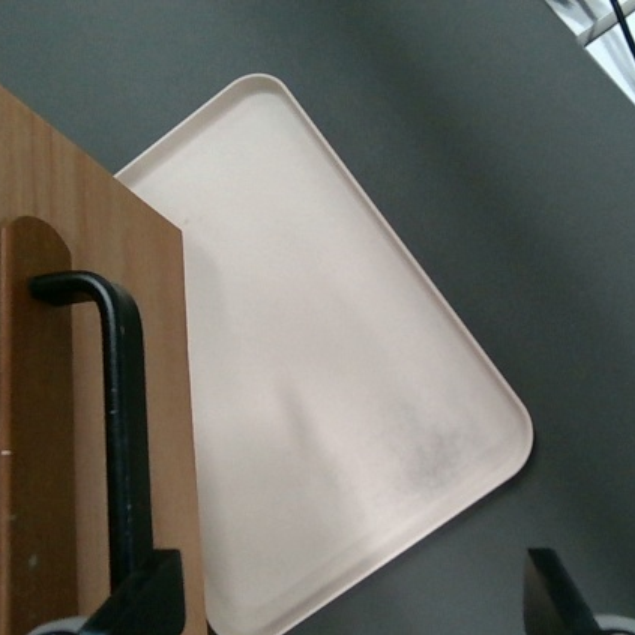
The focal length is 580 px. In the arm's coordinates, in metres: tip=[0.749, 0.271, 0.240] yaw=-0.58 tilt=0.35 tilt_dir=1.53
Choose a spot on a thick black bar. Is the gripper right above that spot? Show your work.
Thick black bar: at (57, 288)
Going straight down, the gripper lands at: (441, 496)
Offset right in the image ≈ -0.094 m
Offset up in the image ≈ 0.082 m
Image right, in the arm's axes = (cos(yaw), sin(yaw)) = (cos(-0.58), sin(-0.58)) = (0.836, -0.548)
Image up, in the arm's axes = (-sin(yaw), cos(yaw)) = (0.548, 0.836)
Move = offset right * image right + offset up * image up = -0.094 * (0.836, -0.548) + 0.082 * (0.548, 0.836) = (-0.034, 0.120) m
Goal = tip + move = (0.749, 0.271) + (-0.034, 0.120) = (0.715, 0.391) m
Length of the move = sqrt((-0.034)^2 + 0.120^2) = 0.125 m
Lined up (within 0.02 m)? 0.125 >= 0.02, so no
